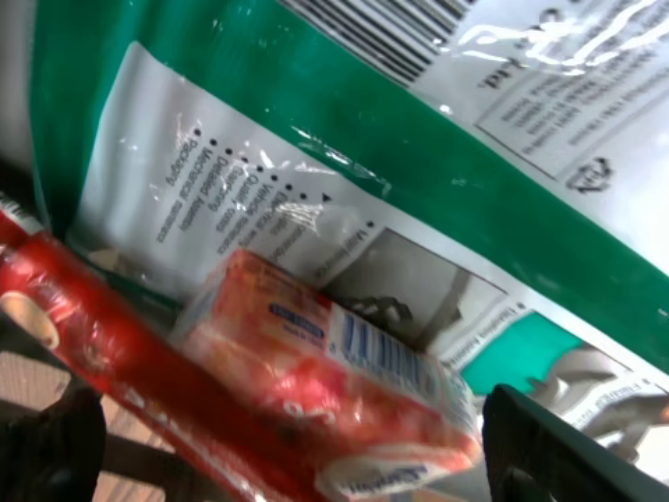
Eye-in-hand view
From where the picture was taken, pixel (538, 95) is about 8 cm away.
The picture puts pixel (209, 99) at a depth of 8 cm.
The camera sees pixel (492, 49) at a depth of 8 cm.
